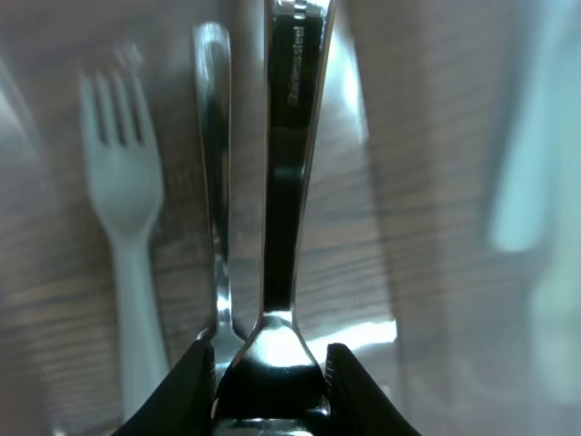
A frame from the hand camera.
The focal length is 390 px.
1. what is distance of point x=191, y=170 to the camera
(in mm) Answer in a sentence.
The scene depth at point x=191, y=170 is 154 millimeters.
2. distance from point x=190, y=325 to point x=258, y=188 (mm)? Answer in a sentence.
The actual distance between point x=190, y=325 and point x=258, y=188 is close to 68 millimeters.
3. Pick the nearer of point x=562, y=380 and point x=258, y=188. Answer in a sentence.
Comparing how far point x=562, y=380 and point x=258, y=188 are from the camera, the nearer is point x=258, y=188.
4. How much distance separates the camera from point x=190, y=325 (mm)? Answer in a sentence.
The distance from the camera to point x=190, y=325 is 171 millimeters.
5. what depth is point x=331, y=122 at
(in mm) Answer in a sentence.
Point x=331, y=122 has a depth from the camera of 157 millimeters.
